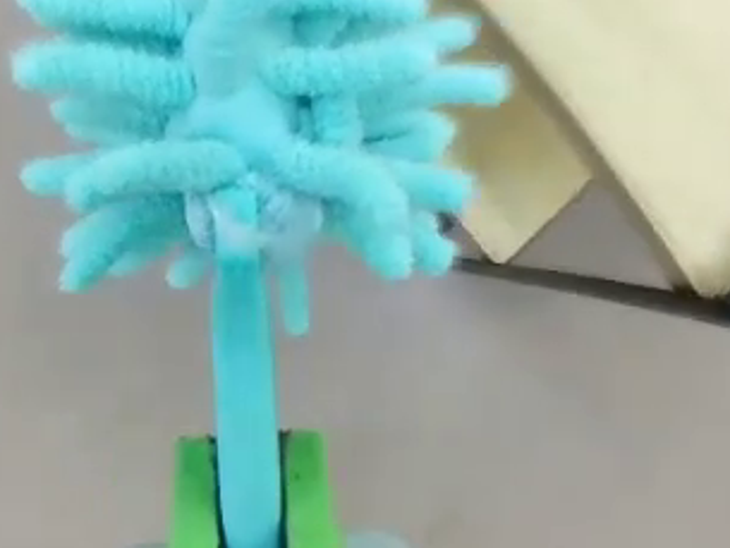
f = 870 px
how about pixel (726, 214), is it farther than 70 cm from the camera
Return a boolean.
false

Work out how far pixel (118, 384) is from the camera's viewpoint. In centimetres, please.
about 56.1 cm

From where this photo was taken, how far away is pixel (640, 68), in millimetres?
about 389 mm

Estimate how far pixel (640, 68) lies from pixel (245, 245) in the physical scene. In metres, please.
about 0.316 m

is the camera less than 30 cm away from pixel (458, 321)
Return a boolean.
false

